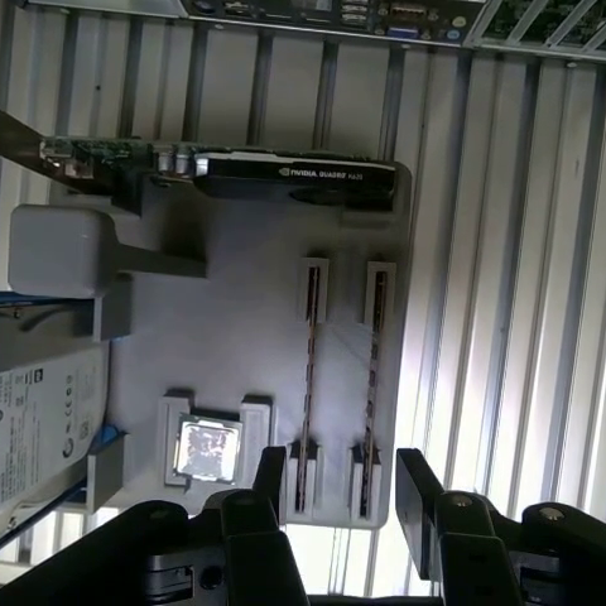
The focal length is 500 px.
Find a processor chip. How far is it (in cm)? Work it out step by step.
Pixel: (207, 457)
Opposite edges: (204, 480), (211, 419)
Apparent size = √((211 − 204)² + (480 − 419)²) = 61 px
Real size ≈ 3.6 cm
Distance from the camera = focal length × real size / apparent size = 500 × 3.6 / 61 = 29.5 cm
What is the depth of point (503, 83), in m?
0.286
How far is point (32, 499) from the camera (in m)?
0.228
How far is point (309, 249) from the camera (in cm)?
28.5
